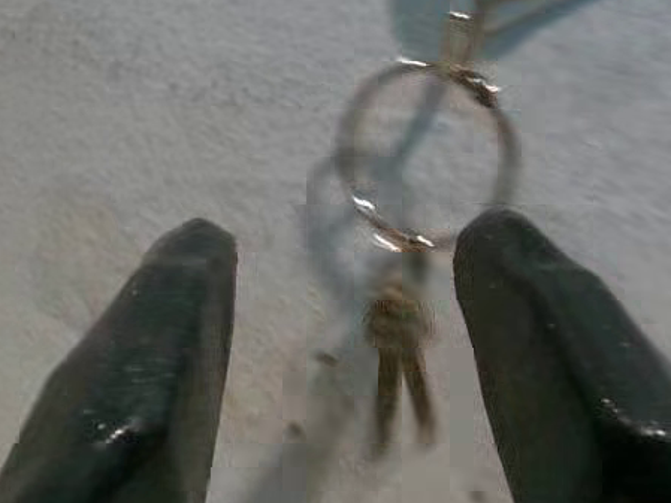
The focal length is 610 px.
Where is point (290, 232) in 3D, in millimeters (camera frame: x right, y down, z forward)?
(-12, -5, 152)

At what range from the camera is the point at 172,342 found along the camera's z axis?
0.213 ft

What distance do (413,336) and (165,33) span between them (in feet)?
0.327

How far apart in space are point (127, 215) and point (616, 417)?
0.147 meters

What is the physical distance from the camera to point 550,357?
70 mm

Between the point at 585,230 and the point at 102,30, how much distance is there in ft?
0.440

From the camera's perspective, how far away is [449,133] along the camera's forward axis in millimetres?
128

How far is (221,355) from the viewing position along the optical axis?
0.082m

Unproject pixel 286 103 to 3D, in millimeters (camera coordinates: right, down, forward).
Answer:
(-12, -35, 144)

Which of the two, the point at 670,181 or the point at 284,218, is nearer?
the point at 670,181

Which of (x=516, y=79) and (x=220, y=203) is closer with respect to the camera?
(x=516, y=79)

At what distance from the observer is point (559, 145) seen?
0.119 metres

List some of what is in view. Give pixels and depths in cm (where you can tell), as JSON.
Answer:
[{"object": "key ring", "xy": [426, 155]}, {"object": "keys", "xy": [396, 354], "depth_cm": 14.7}]

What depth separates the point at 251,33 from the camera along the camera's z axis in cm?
14.3

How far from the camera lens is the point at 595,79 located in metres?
0.113

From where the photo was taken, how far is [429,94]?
0.419ft

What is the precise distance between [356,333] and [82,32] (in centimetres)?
11.4

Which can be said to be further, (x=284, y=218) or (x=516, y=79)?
(x=284, y=218)
